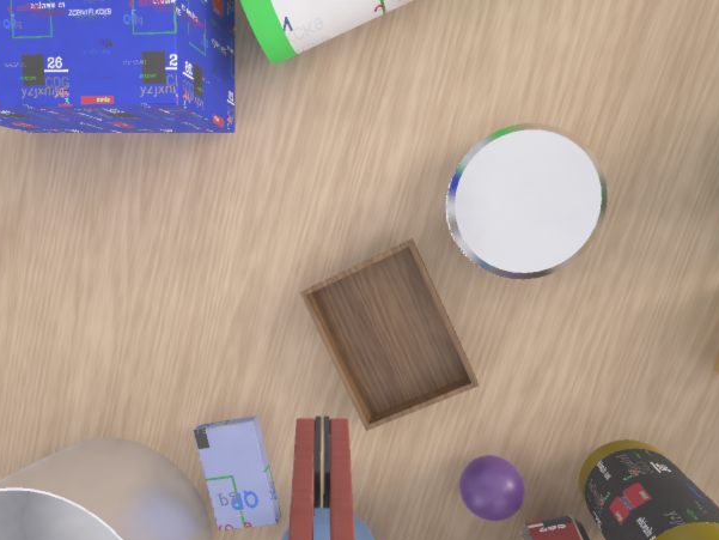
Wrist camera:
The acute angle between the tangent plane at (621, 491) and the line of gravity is 0 degrees.
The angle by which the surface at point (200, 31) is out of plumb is 0 degrees.
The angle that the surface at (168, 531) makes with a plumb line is 3 degrees.
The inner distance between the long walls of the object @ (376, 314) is 7.0 centimetres.
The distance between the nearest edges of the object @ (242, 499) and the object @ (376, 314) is 7.1 centimetres.
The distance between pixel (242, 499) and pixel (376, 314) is 16.1 centimetres.
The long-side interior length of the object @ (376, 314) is 9.2 centimetres.
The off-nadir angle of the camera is 8 degrees.
